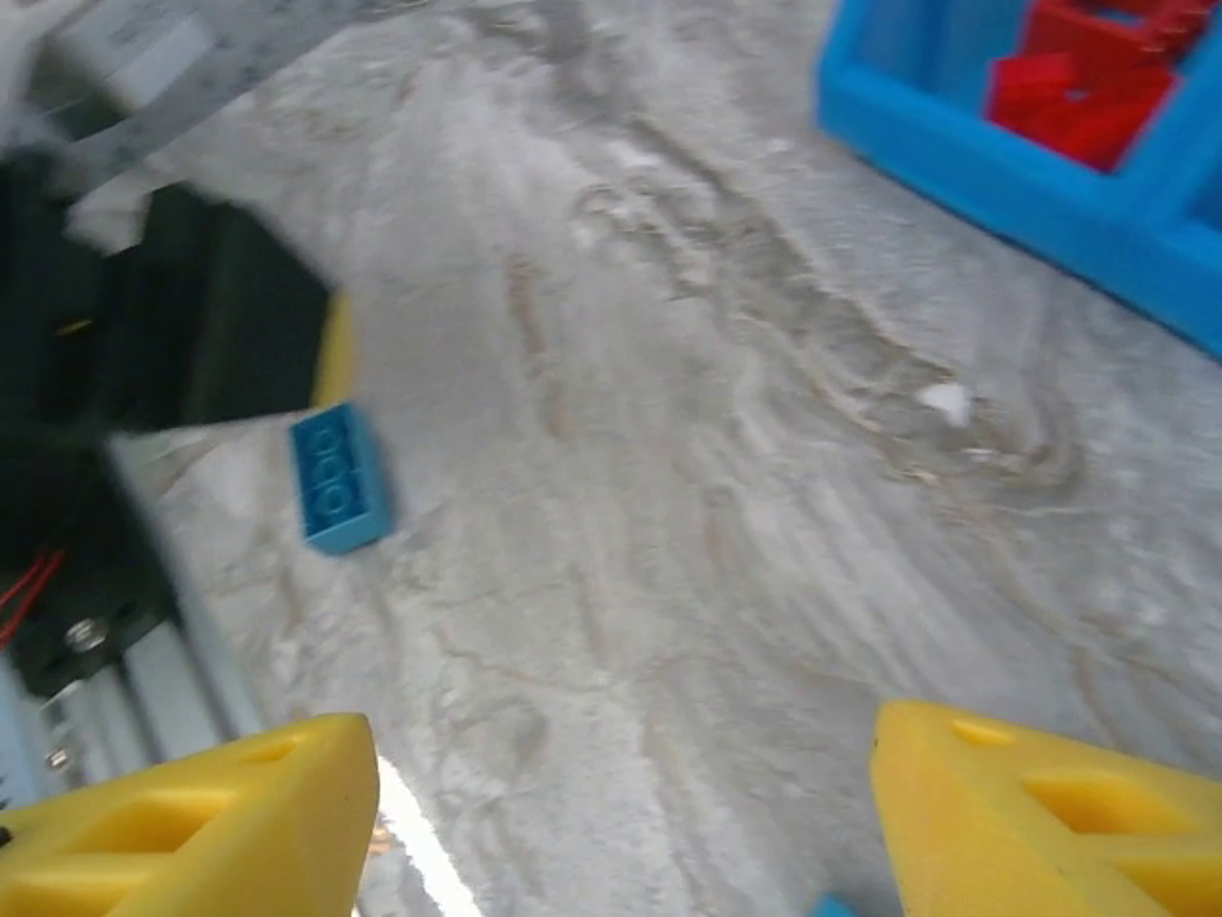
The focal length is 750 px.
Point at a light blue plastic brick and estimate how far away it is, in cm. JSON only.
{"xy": [346, 511], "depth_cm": 31.6}
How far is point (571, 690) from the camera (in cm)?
27.9
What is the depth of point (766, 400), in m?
0.322
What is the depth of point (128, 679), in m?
0.322
